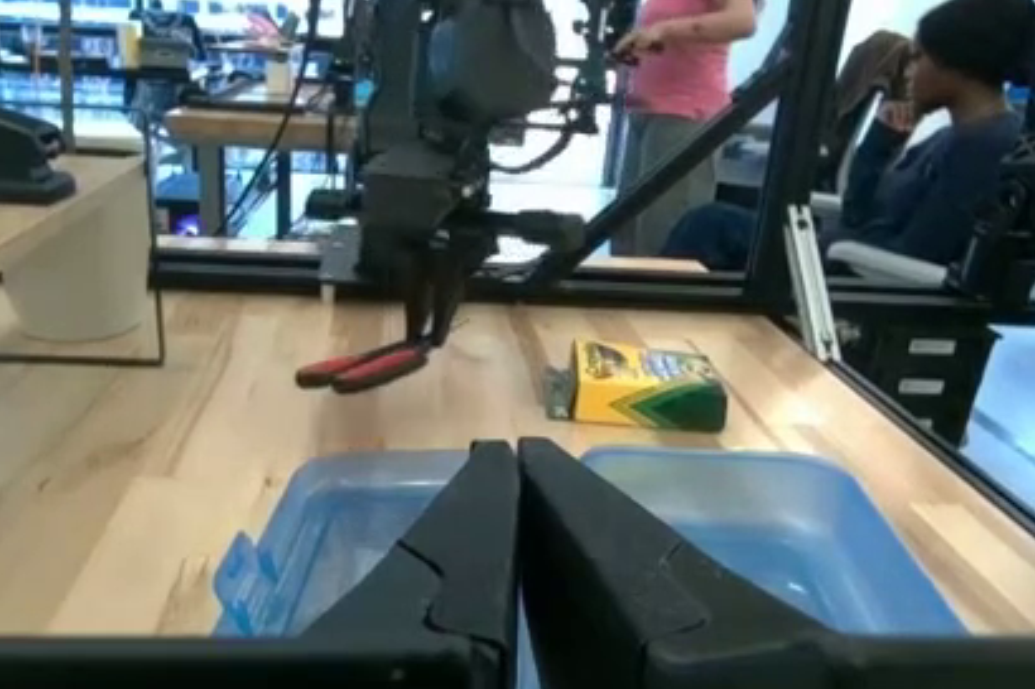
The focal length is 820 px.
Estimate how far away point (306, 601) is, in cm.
36.6
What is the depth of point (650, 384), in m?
0.54
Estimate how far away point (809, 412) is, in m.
0.58
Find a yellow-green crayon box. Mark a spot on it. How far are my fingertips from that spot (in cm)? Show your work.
Where the fingertips would meet: pixel (512, 476), depth ≈ 11.0 cm
Yellow-green crayon box: pixel (627, 387), depth ≈ 54.5 cm
Forward = object depth − fingertip depth = 54.5 − 11.0 = 43.5 cm
Right of the fingertips ≈ 11.7 cm
Down from the fingertips ≈ 1.7 cm
Distance = √(forward² + right² + down²) = √(43.5² + 11.7² + 1.7²) = 45.1 cm
